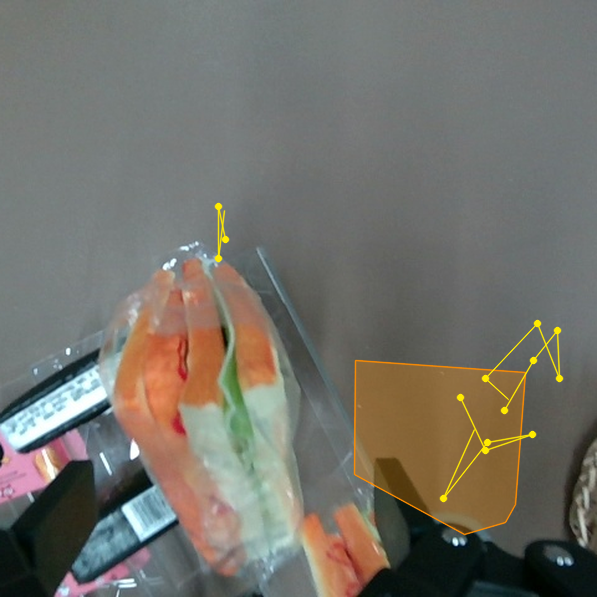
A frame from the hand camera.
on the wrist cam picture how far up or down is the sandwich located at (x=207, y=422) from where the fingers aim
up 1.7 centimeters

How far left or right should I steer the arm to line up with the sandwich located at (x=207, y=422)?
left 0.9 centimeters

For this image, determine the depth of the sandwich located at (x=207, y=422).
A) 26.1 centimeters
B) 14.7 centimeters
B

